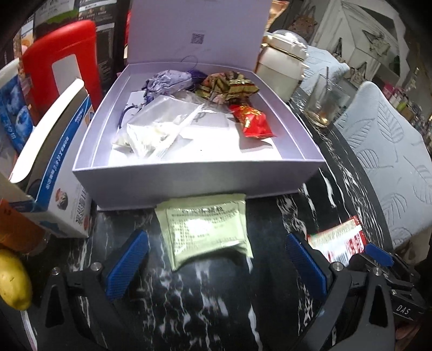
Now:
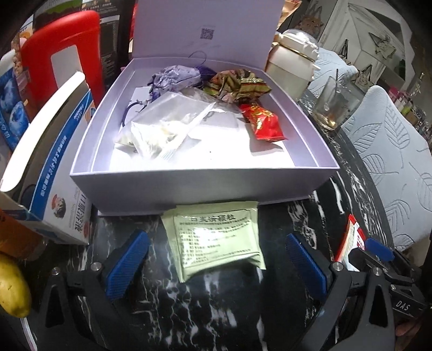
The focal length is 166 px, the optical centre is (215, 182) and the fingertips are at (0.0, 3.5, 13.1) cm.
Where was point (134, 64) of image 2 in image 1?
[129, 70]
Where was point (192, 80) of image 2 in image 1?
[184, 83]
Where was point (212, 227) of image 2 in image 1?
[202, 218]
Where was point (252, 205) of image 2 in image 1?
[240, 197]
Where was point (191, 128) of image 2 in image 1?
[181, 128]
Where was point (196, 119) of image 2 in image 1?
[186, 119]
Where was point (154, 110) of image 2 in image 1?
[148, 113]
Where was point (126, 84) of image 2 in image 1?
[122, 88]
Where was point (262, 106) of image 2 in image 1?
[252, 105]
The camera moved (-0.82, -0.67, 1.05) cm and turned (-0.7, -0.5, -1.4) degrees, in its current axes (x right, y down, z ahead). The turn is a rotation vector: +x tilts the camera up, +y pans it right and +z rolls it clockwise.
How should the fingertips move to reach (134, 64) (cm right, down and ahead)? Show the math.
In image 1: (129, 70)
Lens distortion: too large to triangulate
Depth ≈ 18.4 cm
Right of the camera ≈ -12.3 cm
Down from the camera ≈ -18.0 cm
From the fingertips = (right, down, depth) - fingertips = (-12.3, -18.0, 18.4) - (0.0, 3.5, 13.1) = (-12.3, -21.5, 5.3) cm
Would the fingertips close on that exact spot? no
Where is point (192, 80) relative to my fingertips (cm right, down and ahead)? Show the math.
In image 1: (184, 83)
Lens distortion: too large to triangulate
Depth ≈ 17.9 cm
Right of the camera ≈ -2.8 cm
Down from the camera ≈ -12.9 cm
From the fingertips = (right, down, depth) - fingertips = (-2.8, -12.9, 17.9) - (0.0, 3.5, 13.1) = (-2.8, -16.4, 4.8) cm
Would the fingertips close on that exact spot? no
